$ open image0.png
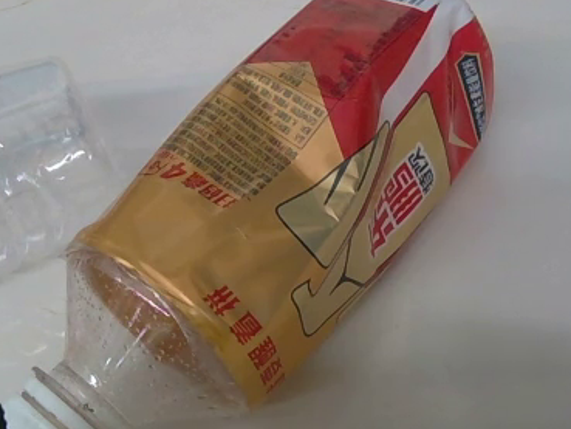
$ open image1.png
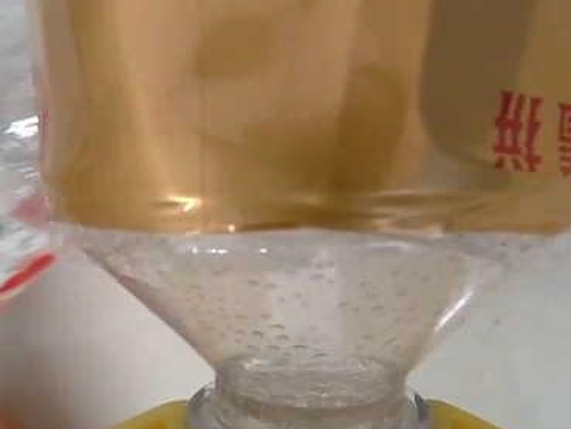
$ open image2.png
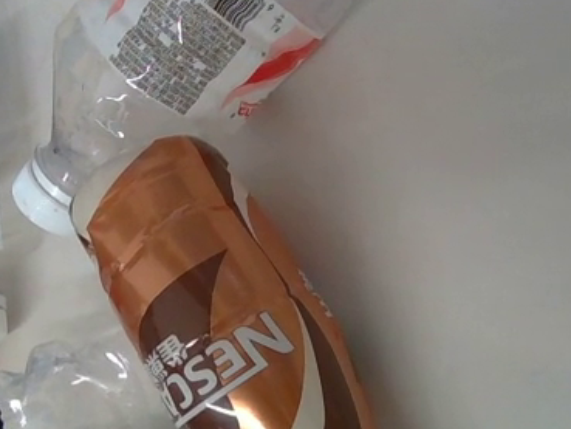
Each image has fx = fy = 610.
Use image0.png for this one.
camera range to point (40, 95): 0.208 metres
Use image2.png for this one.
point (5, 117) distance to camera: 0.313 metres
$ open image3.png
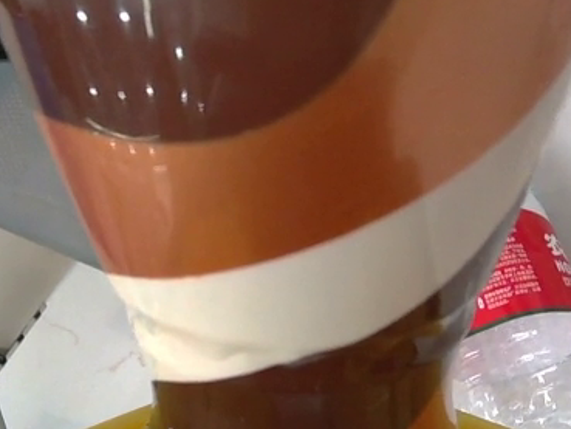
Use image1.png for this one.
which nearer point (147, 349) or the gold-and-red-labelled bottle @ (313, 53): The gold-and-red-labelled bottle @ (313, 53)
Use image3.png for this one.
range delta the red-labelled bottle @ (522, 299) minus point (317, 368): 0.193 metres
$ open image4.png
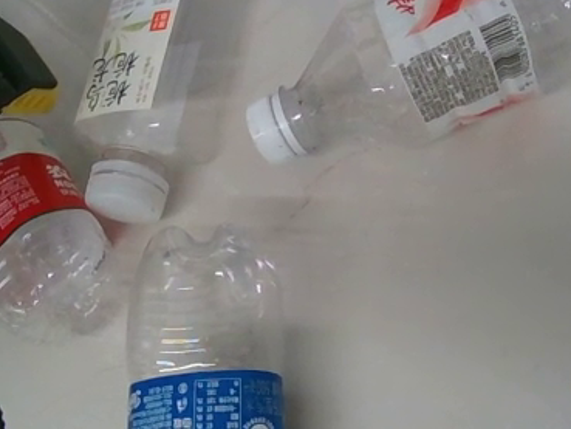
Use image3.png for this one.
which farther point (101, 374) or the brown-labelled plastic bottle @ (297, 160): Point (101, 374)
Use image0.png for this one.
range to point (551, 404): 0.165 metres
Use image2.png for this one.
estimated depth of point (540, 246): 0.172 metres
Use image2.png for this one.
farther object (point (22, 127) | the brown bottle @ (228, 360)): Point (22, 127)
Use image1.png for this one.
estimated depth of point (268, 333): 0.064 metres
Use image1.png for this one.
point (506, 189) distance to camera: 0.051 metres
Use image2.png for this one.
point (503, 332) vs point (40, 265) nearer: Point (503, 332)
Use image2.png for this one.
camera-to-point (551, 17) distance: 0.179 metres
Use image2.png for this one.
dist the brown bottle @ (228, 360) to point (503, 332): 0.080 metres
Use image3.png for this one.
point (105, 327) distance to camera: 0.511 metres
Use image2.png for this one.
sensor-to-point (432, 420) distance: 0.181 metres
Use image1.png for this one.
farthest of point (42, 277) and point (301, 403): Point (42, 277)
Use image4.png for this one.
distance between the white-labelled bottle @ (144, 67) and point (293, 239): 0.117 metres
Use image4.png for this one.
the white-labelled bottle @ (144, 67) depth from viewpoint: 0.313 metres
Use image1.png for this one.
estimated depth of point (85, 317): 0.202 metres
